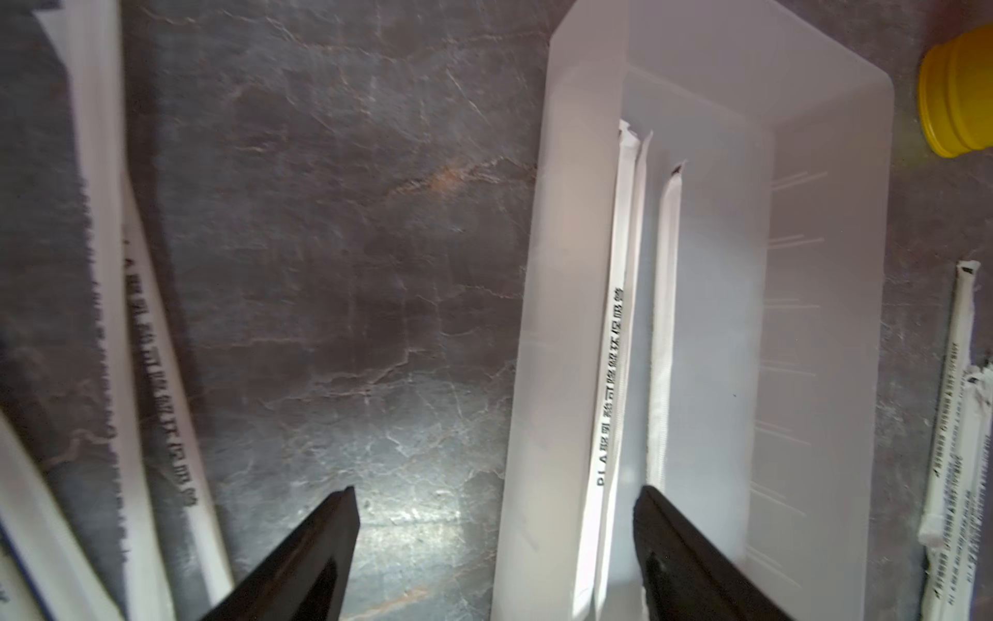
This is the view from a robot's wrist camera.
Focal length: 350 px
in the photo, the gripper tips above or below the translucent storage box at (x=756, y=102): below
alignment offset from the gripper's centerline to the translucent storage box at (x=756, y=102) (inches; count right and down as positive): [6.1, -3.8]
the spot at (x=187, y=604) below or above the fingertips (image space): below
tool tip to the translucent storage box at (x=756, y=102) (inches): 9.8
